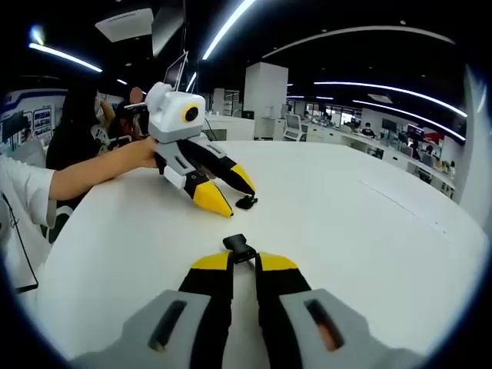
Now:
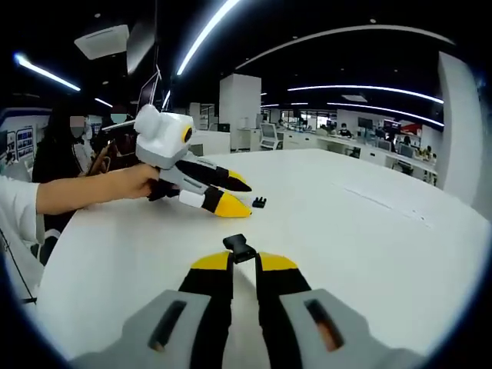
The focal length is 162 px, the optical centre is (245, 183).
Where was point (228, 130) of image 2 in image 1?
[252, 117]
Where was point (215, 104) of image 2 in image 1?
[240, 91]
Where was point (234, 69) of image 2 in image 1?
[261, 57]
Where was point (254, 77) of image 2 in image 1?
[281, 67]
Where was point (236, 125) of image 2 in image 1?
[260, 113]
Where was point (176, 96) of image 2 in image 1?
[202, 80]
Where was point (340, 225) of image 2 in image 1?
[370, 227]
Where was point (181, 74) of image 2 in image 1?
[208, 58]
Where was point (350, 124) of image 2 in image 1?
[374, 125]
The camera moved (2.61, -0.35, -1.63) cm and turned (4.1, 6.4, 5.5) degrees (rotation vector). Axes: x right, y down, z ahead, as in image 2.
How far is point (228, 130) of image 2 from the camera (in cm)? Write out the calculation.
Match in image 1: (252, 117)
Lens distortion: small
Without the rotation = (252, 117) rotated by (-4.1, -6.4, -5.5) degrees = (228, 130)
Parallax in x = 228 - 228 = 0 px, too small to triangulate
Depth ≈ 467.4 cm
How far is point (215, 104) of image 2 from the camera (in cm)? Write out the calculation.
Match in image 1: (240, 91)
Lens distortion: too large to triangulate
Depth ≈ 534.0 cm
